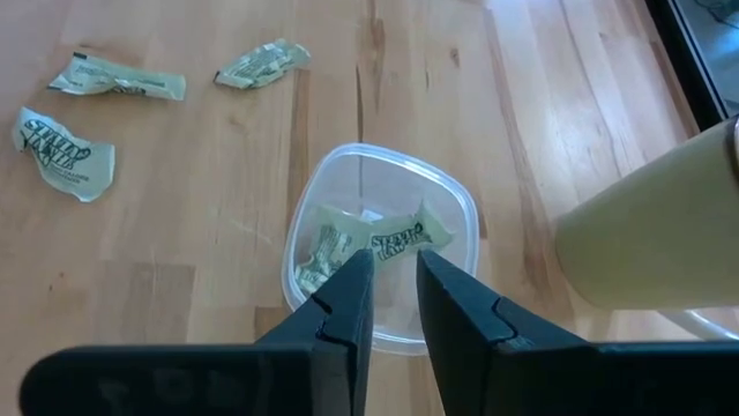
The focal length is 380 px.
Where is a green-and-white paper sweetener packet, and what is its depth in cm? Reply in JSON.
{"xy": [75, 162], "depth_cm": 18.2}
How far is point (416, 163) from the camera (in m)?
0.188
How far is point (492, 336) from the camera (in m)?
0.063
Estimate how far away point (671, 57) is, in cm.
40.9
